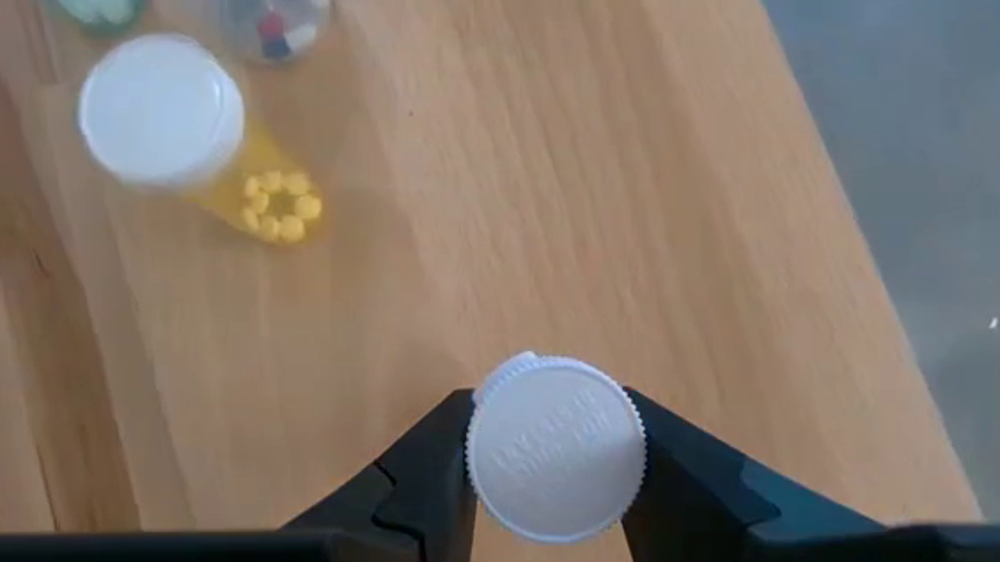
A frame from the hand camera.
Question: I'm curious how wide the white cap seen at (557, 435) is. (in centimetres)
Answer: 2.6

